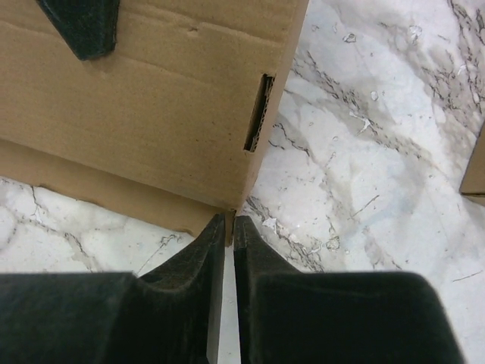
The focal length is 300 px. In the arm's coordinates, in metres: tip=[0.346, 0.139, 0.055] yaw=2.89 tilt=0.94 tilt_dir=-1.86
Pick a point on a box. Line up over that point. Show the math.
Box: at (150, 130)
Going straight down, the gripper lands at: (228, 215)
Error right in the picture ≈ -0.033 m
Error up in the picture ≈ 0.038 m
Picture right, in the arm's axes = (cos(yaw), sin(yaw)) = (cos(2.89), sin(2.89)) = (-0.969, 0.249)
Picture up, in the arm's axes = (-sin(yaw), cos(yaw)) = (-0.249, -0.969)
Move = error right × picture right + error up × picture up = -0.033 × (-0.969, 0.249) + 0.038 × (-0.249, -0.969) = (0.023, -0.045) m
Goal = tip + move = (0.346, 0.139) + (0.023, -0.045) = (0.369, 0.094) m
Length of the move = √(0.023² + (-0.045)²) = 0.051 m
Lined up to begin with (within 0.02 m)? 0.051 ≥ 0.02, so no
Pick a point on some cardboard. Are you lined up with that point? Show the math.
Cardboard: at (472, 189)
Going straight down, the gripper lands at: (228, 215)
Error right in the picture ≈ 0.154 m
Error up in the picture ≈ 0.015 m
Picture right, in the arm's axes = (cos(yaw), sin(yaw)) = (cos(2.89), sin(2.89)) = (-0.969, 0.249)
Picture up, in the arm's axes = (-sin(yaw), cos(yaw)) = (-0.249, -0.969)
Move = error right × picture right + error up × picture up = 0.154 × (-0.969, 0.249) + 0.015 × (-0.249, -0.969) = (-0.153, 0.024) m
Goal = tip + move = (0.346, 0.139) + (-0.153, 0.024) = (0.193, 0.163) m
Length of the move = √((-0.153)² + 0.024²) = 0.155 m
Lined up (within 0.02 m)? 0.155 ≥ 0.02, so no
